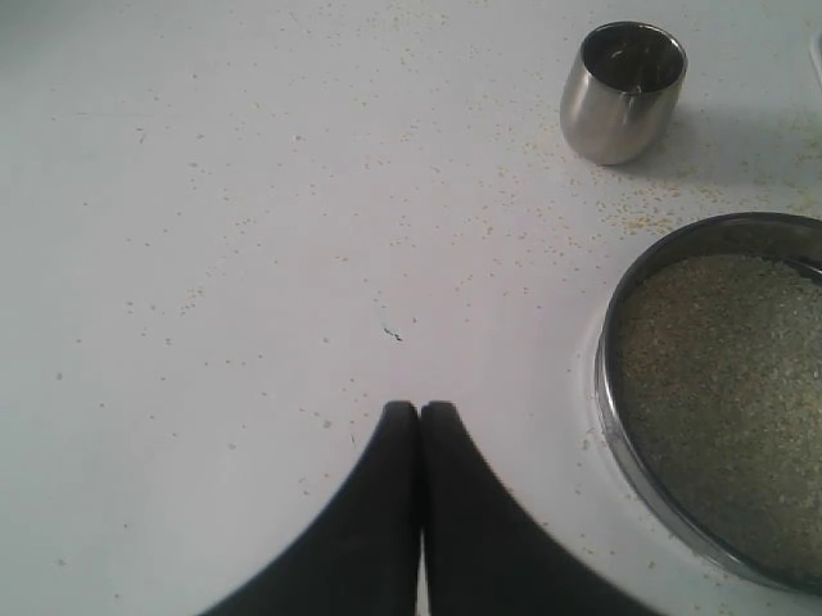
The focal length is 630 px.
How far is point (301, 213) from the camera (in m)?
0.449
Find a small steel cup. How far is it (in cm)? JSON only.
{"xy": [604, 99], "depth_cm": 40.1}
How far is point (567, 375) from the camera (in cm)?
38.3
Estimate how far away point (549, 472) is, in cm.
35.5
